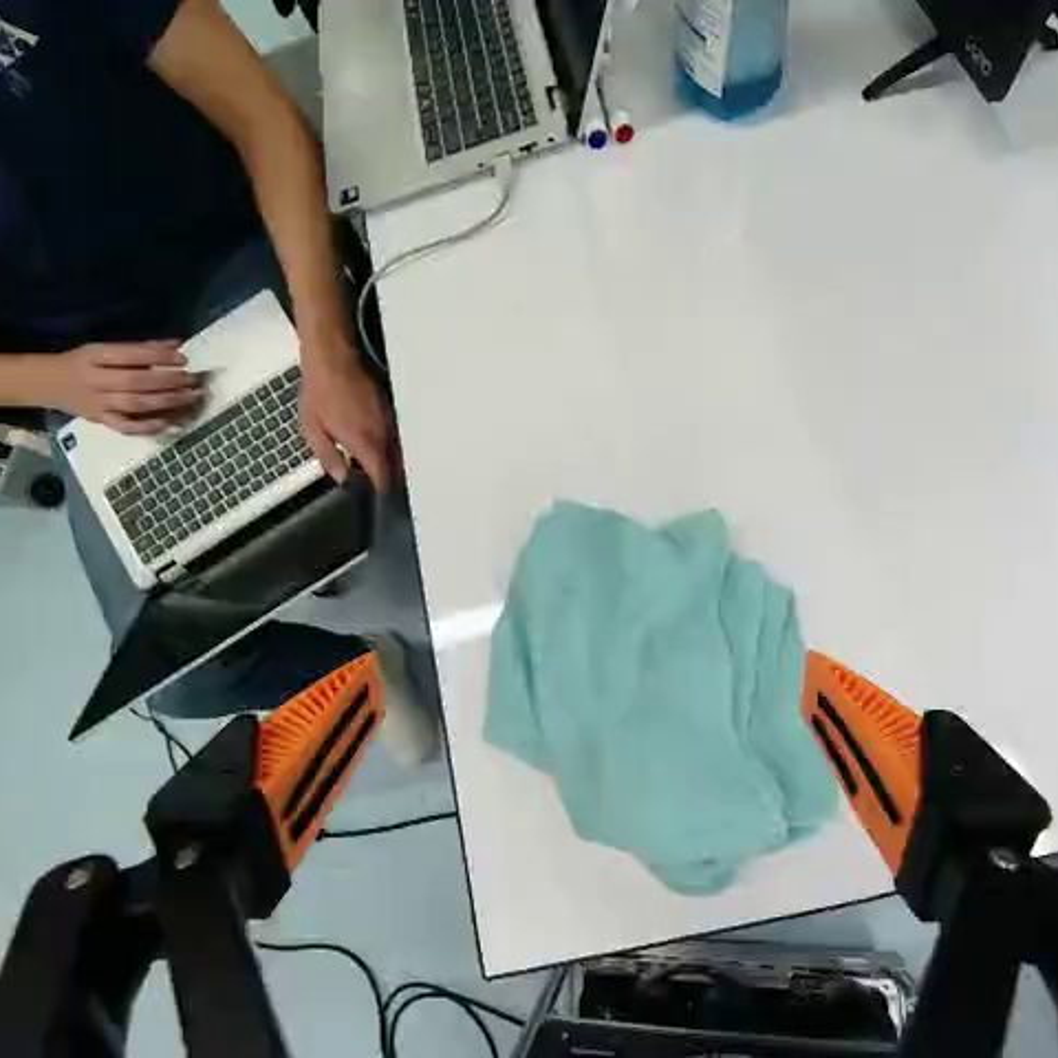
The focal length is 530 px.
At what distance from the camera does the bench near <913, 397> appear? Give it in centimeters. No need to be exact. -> I'd say 34 centimeters.
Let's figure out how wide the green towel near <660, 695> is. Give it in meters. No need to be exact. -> Just about 0.22 meters.
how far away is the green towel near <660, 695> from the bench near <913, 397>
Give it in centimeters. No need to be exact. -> About 25 centimeters, straight-line.
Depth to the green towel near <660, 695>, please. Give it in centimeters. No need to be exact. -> Close to 27 centimeters.
